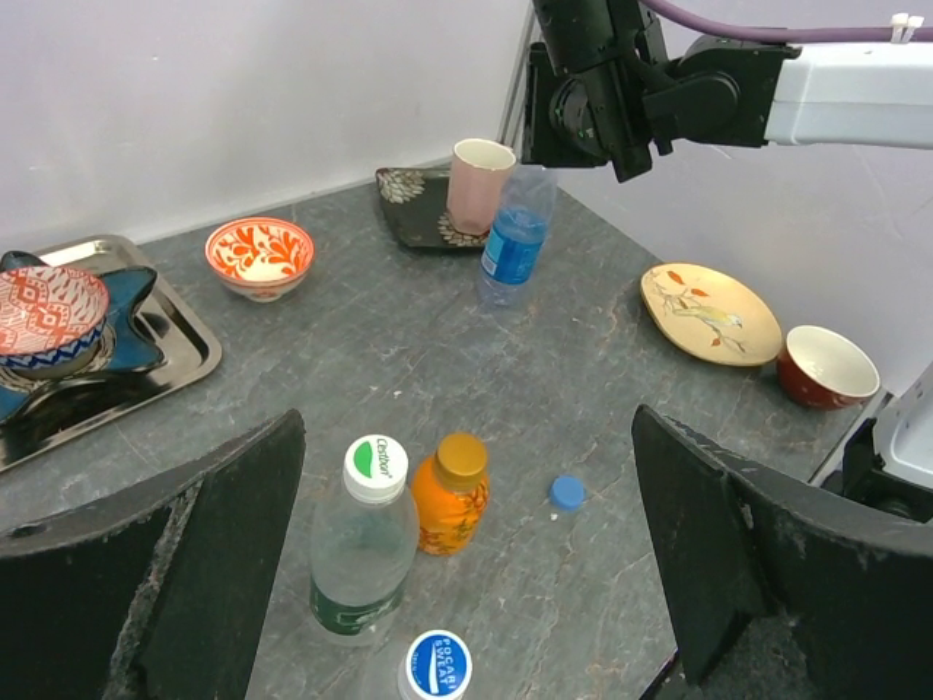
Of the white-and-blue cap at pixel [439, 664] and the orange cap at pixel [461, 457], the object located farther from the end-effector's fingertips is the orange cap.
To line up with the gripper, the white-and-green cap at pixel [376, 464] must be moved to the right in this image.
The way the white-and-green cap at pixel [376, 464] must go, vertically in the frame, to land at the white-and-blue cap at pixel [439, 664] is down.
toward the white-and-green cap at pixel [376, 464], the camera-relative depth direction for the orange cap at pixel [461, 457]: closer
